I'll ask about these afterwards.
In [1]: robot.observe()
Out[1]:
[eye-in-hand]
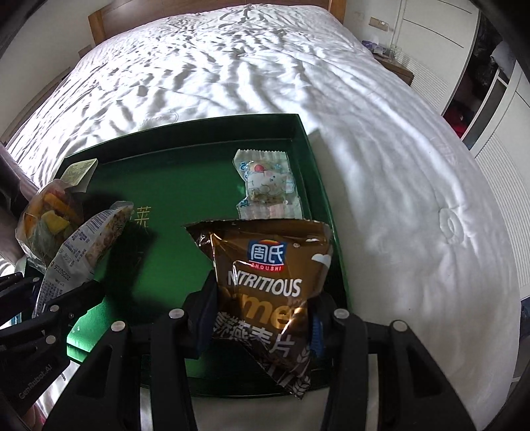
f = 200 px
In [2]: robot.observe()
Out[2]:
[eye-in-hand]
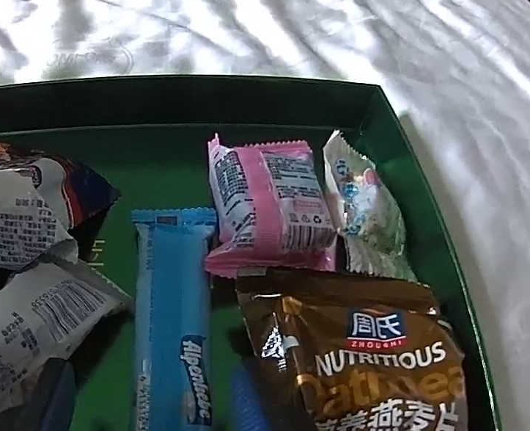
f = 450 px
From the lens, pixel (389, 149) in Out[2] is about 21.8 cm away.
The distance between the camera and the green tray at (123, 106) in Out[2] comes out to 21.2 cm.
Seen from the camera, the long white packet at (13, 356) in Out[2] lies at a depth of 11.5 cm.
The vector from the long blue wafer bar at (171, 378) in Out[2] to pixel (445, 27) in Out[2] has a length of 35.3 cm.
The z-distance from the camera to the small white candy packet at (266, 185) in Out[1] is 14.9 cm.
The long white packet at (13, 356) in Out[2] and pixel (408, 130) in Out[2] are 21.6 cm apart.
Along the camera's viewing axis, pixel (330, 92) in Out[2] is 22.8 cm out.
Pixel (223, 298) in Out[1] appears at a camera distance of 9.7 cm.
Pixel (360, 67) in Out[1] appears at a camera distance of 30.8 cm.
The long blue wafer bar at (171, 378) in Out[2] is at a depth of 13.7 cm.
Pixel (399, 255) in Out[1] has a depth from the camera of 13.0 cm.
